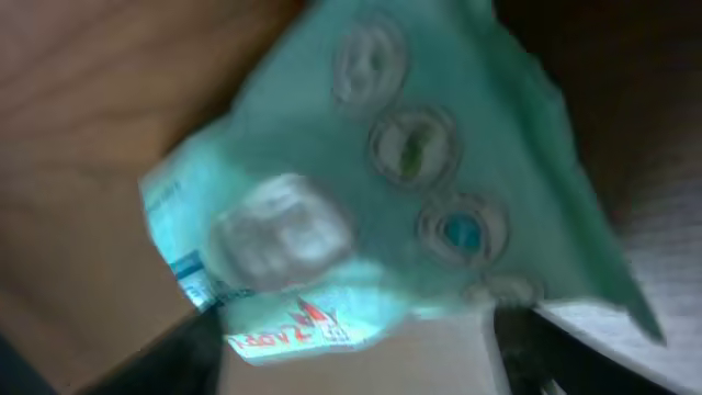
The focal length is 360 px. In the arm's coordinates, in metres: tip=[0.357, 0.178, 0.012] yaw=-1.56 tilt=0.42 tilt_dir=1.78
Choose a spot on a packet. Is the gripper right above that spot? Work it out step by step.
Packet: pixel (373, 187)
Where the gripper would land: (347, 326)
Gap right in the image ≈ 0.004 m
Gap up in the image ≈ 0.042 m
Image right, in the arm's axes = (cos(yaw), sin(yaw)) = (cos(-1.56), sin(-1.56)) = (0.011, -1.000)
Image up, in the arm's axes = (-sin(yaw), cos(yaw)) = (1.000, 0.011)
Move = gap right · image right + gap up · image up = 0.004 · (0.011, -1.000) + 0.042 · (1.000, 0.011) = (0.042, -0.004) m
Goal = tip + move = (0.357, 0.178) + (0.042, -0.004) = (0.399, 0.174) m
Distance to move = √(0.042² + (-0.004)²) = 0.042 m
Lined up (within 0.02 m)? 0.042 ≥ 0.02, so no
